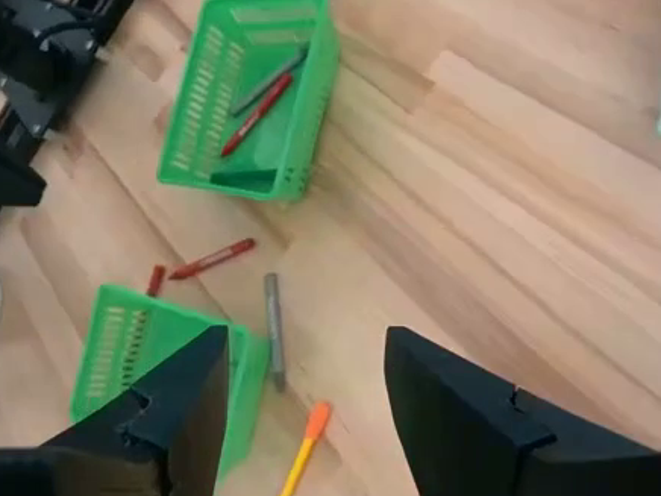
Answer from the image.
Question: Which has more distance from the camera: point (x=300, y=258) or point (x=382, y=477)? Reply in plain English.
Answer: Of point (x=382, y=477) and point (x=300, y=258), the one farther from the camera is point (x=300, y=258).

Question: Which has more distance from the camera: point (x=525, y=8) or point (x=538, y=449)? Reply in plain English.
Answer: Of point (x=538, y=449) and point (x=525, y=8), the one farther from the camera is point (x=525, y=8).

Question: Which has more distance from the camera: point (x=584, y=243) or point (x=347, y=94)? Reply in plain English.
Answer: Of point (x=347, y=94) and point (x=584, y=243), the one farther from the camera is point (x=347, y=94).

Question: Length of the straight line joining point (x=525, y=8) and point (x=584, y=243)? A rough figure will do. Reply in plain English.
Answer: Point (x=525, y=8) and point (x=584, y=243) are 16 cm apart.

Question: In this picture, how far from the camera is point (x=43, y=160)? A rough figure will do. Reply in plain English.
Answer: Along the camera's viewing axis, point (x=43, y=160) is 52 cm out.

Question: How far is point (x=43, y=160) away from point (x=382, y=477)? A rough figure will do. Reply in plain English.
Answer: The segment joining point (x=43, y=160) and point (x=382, y=477) has a length of 48 cm.

